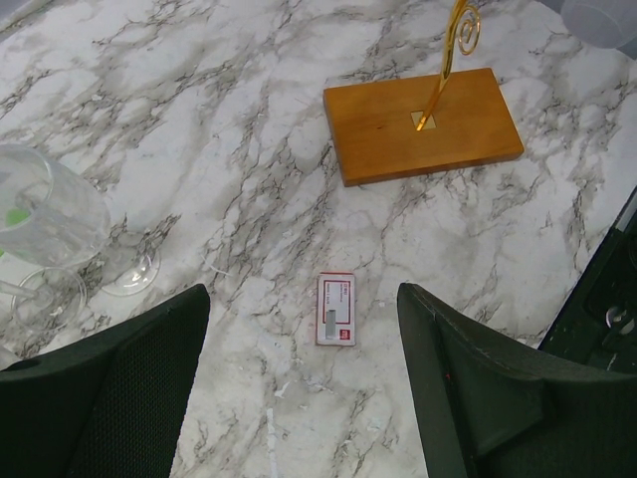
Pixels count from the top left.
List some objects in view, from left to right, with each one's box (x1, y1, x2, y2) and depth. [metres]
1. clear wine glass: [0, 145, 160, 296]; 0.233 m
2. clear wine glass: [0, 268, 87, 332]; 0.380 m
3. small white red box: [316, 272, 355, 346]; 0.377 m
4. wooden board: [323, 69, 524, 186]; 0.436 m

